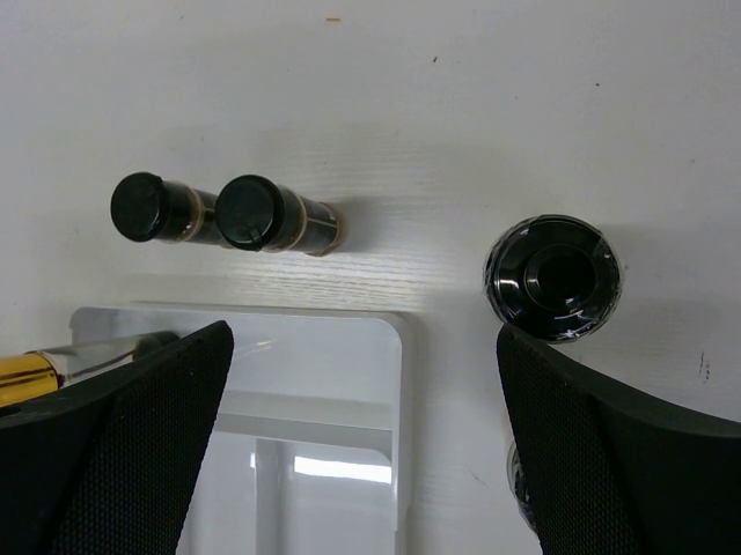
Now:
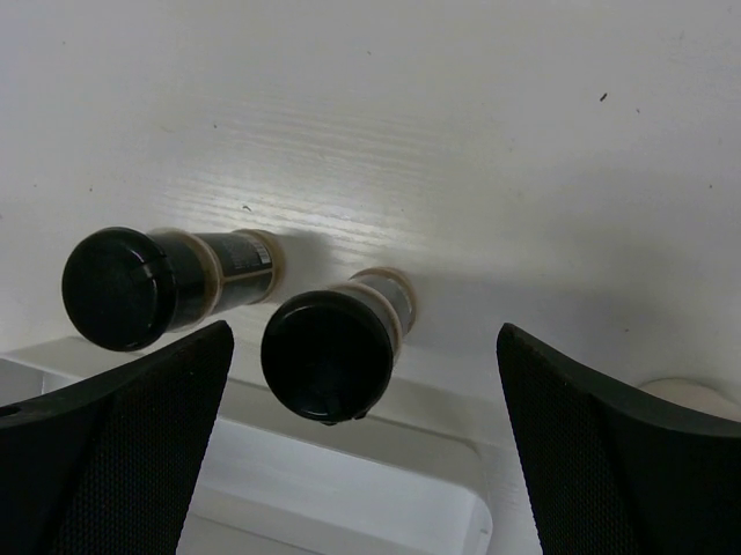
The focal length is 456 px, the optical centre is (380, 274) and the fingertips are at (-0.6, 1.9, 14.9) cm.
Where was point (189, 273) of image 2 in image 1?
[180, 202]
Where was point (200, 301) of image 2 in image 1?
[186, 220]
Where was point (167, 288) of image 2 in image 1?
[165, 205]
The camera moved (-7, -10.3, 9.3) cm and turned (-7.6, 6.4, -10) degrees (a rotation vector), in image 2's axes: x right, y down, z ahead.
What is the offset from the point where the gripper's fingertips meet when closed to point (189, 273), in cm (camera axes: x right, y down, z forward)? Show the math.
Match in image 1: (180, 202)
Lens distortion: small
Corrected for the turn = (180, 202) rotated by (7.6, -6.4, 10) degrees = (130, 90)
Parallax in y = 90 - 273 = -183 px
Pixels from centre = 90 - 274 = -184 px
Depth = (focal length * move down - pixels from centre * move ahead) / parallax = (456 * (-10.3) - (-184) * 9.3) / (-183) = (-4696.8 - (-1711.2)) / (-183) = -2985.6 / (-183) = 16.3 cm
Right of the camera = (x - centre x) * depth / focal length = (189 - 380) * 16.3 / 456 = -6.8 cm
Down from the camera = (y - centre y) * depth / focal length = (273 - 274) * 16.3 / 456 = 0.0 cm
From the fingertips = (right, down, depth) - fingertips = (-6.8, 0.0, 16.3) - (-0.6, 1.9, 14.9) = (-6.2, -1.9, 1.4) cm
Between the fingers? no
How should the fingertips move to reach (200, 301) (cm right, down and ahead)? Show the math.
Match in image 1: (186, 220)
Lens distortion: small
Corrected for the turn = (186, 220) rotated by (7.6, -6.4, 10) degrees = (135, 112)
Parallax in y = 112 - 301 = -189 px
Pixels from centre = 112 - 274 = -162 px
Depth = (focal length * move down - pixels from centre * move ahead) / parallax = (456 * (-10.3) - (-162) * 9.3) / (-189) = (-4696.8 - (-1506.6)) / (-189) = -3190.2 / (-189) = 16.9 cm
Right of the camera = (x - centre x) * depth / focal length = (200 - 380) * 16.9 / 456 = -6.7 cm
Down from the camera = (y - centre y) * depth / focal length = (301 - 274) * 16.9 / 456 = 1.0 cm
From the fingertips = (right, down, depth) - fingertips = (-6.7, 1.0, 16.9) - (-0.6, 1.9, 14.9) = (-6.1, -0.9, 2.0) cm
Between the fingers? no
